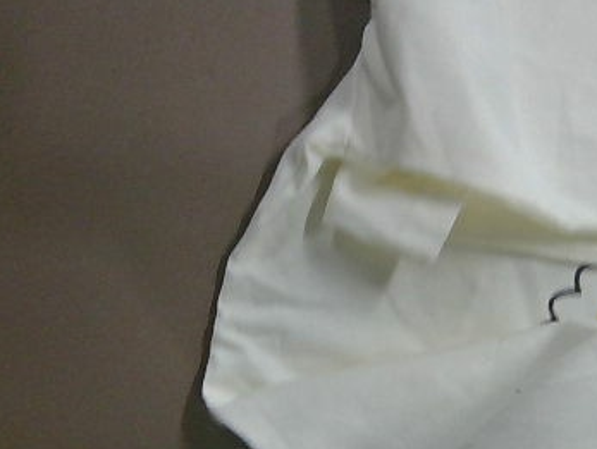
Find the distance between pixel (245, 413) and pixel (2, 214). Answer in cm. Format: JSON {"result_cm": 12.5}
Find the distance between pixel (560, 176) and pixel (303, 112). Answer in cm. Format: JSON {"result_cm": 12.4}
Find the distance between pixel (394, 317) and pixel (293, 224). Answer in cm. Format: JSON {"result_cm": 6.2}
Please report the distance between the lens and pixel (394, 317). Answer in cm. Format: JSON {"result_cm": 35.4}
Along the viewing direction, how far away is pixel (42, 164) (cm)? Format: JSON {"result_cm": 33.0}
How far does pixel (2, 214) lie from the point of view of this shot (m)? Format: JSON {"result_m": 0.326}
